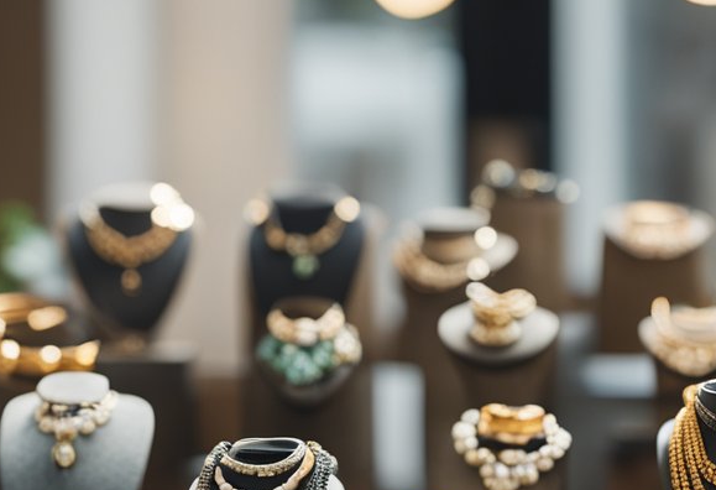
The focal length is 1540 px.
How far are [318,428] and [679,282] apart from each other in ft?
2.60

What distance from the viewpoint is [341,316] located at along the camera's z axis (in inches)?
111

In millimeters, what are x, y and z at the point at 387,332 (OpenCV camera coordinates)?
(79, 234, 4152)

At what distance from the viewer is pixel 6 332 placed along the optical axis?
2.86 metres

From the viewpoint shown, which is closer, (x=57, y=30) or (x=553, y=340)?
(x=553, y=340)

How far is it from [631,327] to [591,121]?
4.09 feet

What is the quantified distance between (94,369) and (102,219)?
362 millimetres

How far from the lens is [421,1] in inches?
165

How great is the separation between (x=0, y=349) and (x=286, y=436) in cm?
54

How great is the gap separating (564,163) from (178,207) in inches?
57.2

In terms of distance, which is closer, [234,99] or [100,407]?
[100,407]

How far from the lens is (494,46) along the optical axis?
417 cm

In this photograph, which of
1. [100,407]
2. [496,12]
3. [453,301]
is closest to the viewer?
[100,407]

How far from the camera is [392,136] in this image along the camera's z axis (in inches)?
174

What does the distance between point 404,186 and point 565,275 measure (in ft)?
4.05

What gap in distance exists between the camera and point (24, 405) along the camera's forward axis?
2.49 metres

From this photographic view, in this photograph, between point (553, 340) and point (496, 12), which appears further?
point (496, 12)

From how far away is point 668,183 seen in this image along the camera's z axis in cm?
411

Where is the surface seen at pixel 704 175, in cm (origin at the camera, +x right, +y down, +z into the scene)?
(84, -17, 386)

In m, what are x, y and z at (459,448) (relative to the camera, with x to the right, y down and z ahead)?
(0.16, 0.32, 2.43)

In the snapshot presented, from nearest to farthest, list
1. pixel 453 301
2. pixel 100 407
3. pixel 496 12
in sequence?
1. pixel 100 407
2. pixel 453 301
3. pixel 496 12

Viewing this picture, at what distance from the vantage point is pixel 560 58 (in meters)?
4.19

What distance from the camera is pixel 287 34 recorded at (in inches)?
175
